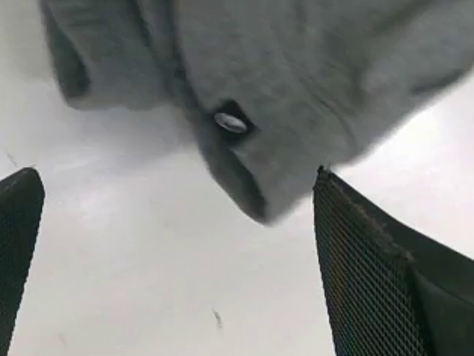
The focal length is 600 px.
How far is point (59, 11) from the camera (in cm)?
21.3
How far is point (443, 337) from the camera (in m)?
0.071
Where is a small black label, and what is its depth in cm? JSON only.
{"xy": [236, 128], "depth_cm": 23.1}
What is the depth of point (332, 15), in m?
0.250
